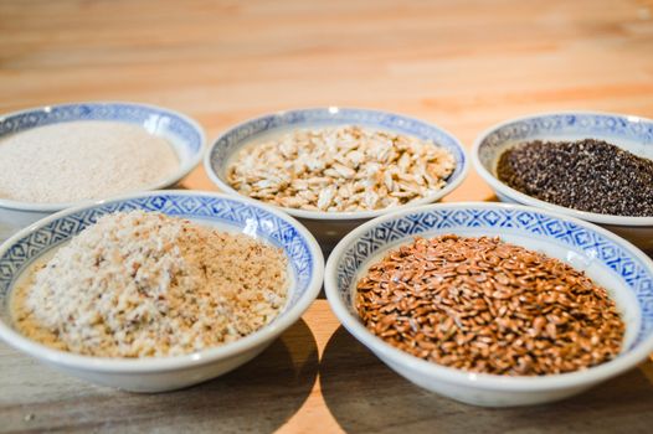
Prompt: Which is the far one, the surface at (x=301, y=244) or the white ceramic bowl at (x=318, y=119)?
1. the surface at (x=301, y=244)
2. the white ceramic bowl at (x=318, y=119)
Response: 2.

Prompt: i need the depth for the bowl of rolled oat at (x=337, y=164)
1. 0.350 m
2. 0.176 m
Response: 1.

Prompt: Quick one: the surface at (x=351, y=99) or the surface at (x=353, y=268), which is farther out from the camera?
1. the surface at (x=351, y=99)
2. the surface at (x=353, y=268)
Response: 1.

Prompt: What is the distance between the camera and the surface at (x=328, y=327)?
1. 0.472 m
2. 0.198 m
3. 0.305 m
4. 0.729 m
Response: 3.

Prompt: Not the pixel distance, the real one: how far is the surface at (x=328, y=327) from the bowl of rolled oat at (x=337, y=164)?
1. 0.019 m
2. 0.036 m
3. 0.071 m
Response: 3.

